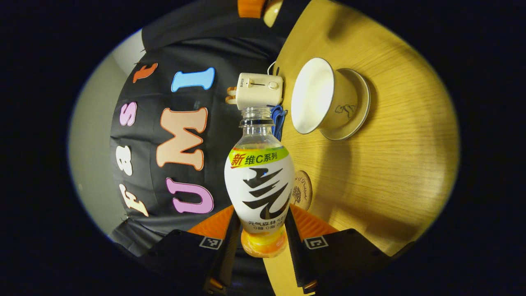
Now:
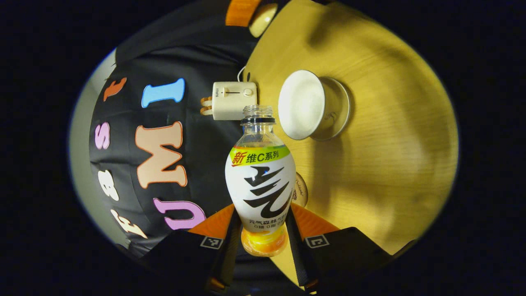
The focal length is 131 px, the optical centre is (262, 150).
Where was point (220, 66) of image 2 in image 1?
[251, 59]
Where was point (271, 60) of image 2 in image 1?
[299, 54]
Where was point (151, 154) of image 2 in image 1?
[173, 136]
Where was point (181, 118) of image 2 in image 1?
[208, 104]
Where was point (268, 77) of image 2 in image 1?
[294, 71]
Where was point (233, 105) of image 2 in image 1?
[256, 96]
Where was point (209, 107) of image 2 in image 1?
[234, 96]
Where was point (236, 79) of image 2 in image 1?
[266, 73]
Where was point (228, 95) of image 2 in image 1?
[252, 86]
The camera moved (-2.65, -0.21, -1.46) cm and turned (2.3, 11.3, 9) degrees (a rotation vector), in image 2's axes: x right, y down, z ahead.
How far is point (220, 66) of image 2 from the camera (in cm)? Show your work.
In image 1: (251, 59)
Lens distortion: too large to triangulate
Depth by eye ≈ 62.5 cm
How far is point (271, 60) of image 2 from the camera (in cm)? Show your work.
In image 1: (299, 54)
Lens distortion: too large to triangulate
Depth by eye ≈ 32.1 cm
